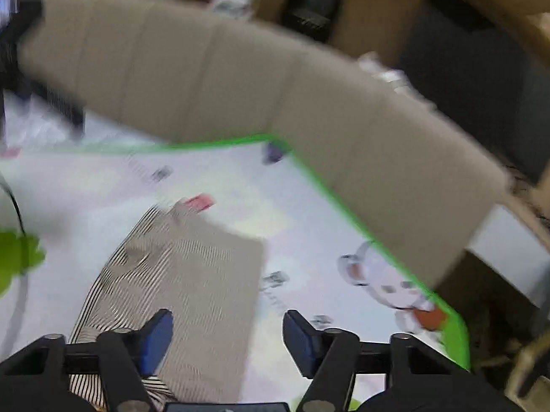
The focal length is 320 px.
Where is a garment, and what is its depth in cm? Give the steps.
Pixel: (179, 263)
Edges: (101, 272), (248, 344)
Size in pixels = sqrt((248 - 101)**2 + (344 - 272)**2) = 164 px
Actual size ~ 19.0 cm
Distance from the camera = focal length * actual size / size in pixels = 320 * 19.0 / 164 = 37.1 cm
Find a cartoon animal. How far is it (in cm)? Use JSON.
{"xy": [366, 269], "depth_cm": 52.5}
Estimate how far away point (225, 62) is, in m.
0.52
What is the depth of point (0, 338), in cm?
25.1
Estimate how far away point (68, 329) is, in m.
0.29
